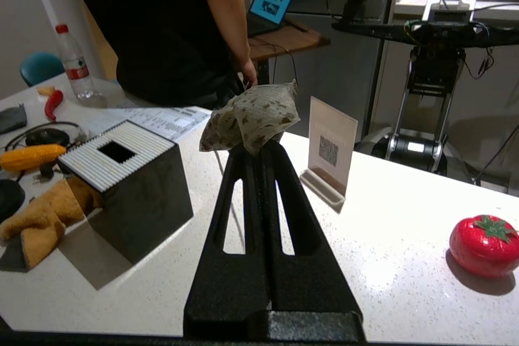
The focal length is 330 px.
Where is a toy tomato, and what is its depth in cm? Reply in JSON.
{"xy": [488, 249], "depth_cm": 39.6}
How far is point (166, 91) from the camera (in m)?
0.902
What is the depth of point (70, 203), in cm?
58.4
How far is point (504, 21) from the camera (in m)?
1.021
